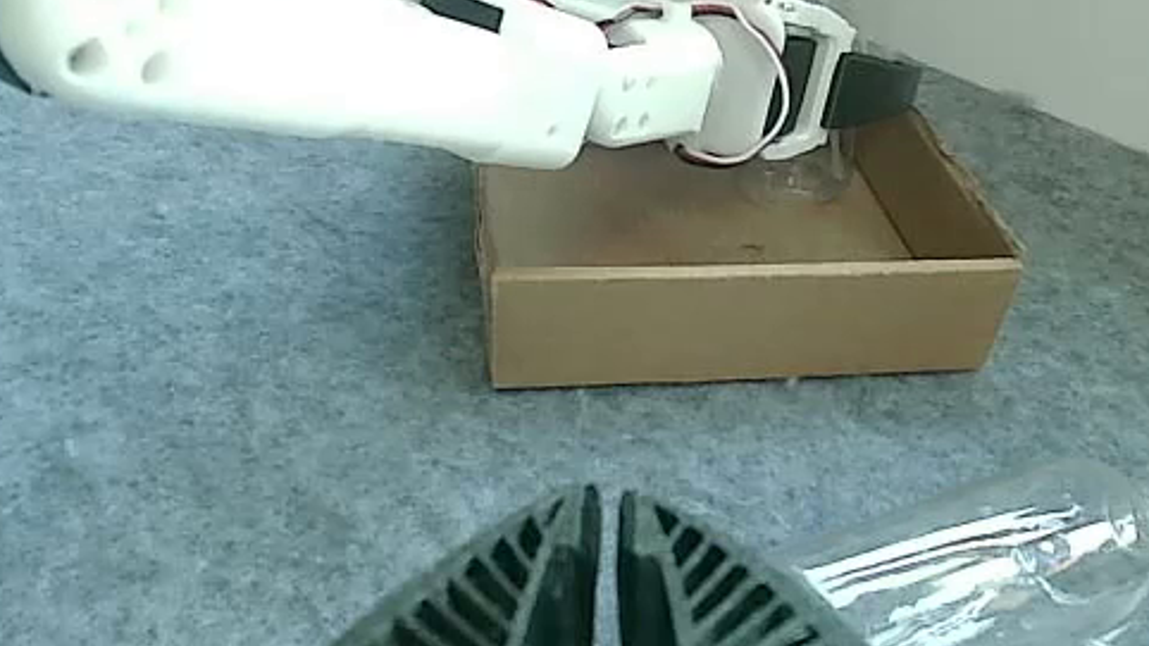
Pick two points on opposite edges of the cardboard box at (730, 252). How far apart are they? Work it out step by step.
Actual size: about 15.4 cm
Edge pixels: (480, 268), (1009, 235)
Size in pixels = sqrt((1009 - 480)^2 + (268 - 235)^2) = 530 px
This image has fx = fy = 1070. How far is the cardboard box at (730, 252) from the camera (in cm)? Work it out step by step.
Distance from the camera = focal length * actual size / size in pixels = 1070 * 15.4 / 530 = 31.1 cm
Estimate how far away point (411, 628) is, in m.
0.095
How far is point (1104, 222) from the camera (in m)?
0.412
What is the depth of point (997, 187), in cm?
42.8
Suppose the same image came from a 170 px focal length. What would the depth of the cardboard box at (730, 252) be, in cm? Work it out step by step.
Distance from the camera = focal length * actual size / size in pixels = 170 * 15.4 / 530 = 4.9 cm
